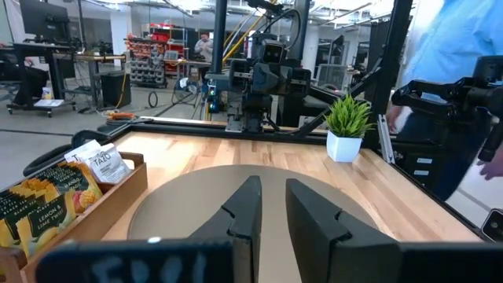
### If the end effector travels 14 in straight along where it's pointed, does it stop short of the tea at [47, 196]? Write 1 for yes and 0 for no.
0

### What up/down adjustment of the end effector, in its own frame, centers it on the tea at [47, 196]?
down by 9.7 cm

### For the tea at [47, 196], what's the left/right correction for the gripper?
left by 24.4 cm

